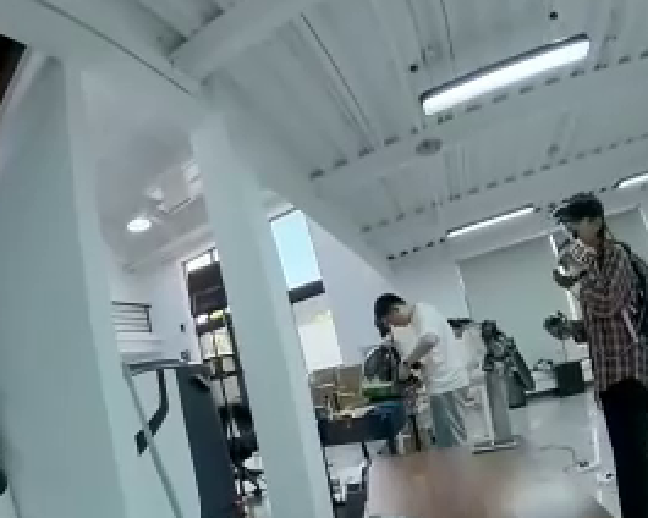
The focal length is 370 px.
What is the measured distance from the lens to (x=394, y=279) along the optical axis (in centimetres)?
653.2

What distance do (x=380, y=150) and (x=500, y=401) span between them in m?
2.523

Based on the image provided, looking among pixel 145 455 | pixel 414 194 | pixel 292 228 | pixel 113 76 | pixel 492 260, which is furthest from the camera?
pixel 292 228

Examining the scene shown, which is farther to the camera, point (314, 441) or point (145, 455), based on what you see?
point (314, 441)

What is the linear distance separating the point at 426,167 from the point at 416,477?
132.13 inches

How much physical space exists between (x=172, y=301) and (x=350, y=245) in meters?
4.459

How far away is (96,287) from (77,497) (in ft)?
2.476

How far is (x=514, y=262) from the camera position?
227.09 inches

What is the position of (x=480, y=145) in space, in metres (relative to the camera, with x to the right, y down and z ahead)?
(1.512, -1.106, 3.764)

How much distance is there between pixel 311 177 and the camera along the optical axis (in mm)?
3548

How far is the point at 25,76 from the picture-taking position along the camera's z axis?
1.438 m

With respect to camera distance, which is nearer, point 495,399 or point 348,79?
point 348,79

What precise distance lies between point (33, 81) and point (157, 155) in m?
3.530

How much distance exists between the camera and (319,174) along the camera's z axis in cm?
354.6

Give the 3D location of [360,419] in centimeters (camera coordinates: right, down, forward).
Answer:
(24.2, 87.2, 200.0)

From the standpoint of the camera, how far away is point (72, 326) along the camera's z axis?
1001mm

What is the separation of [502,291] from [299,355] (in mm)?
4829

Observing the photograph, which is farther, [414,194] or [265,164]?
[414,194]

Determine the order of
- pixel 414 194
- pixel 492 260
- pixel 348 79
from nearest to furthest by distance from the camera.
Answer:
pixel 348 79
pixel 414 194
pixel 492 260

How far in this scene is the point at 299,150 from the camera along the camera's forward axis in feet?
10.248

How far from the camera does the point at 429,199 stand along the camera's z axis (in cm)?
472.7

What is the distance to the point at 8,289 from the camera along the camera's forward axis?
1224mm

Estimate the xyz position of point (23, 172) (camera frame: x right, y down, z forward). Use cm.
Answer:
(-125.9, -47.4, 130.9)
